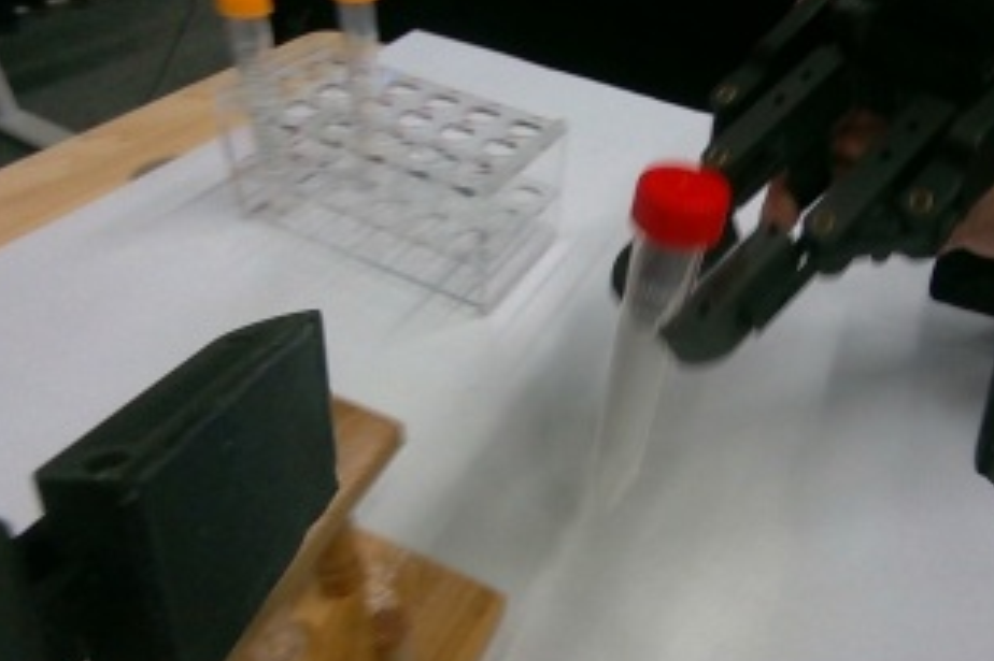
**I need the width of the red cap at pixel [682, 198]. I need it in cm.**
2.2 cm

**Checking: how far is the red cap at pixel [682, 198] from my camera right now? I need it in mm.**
155 mm

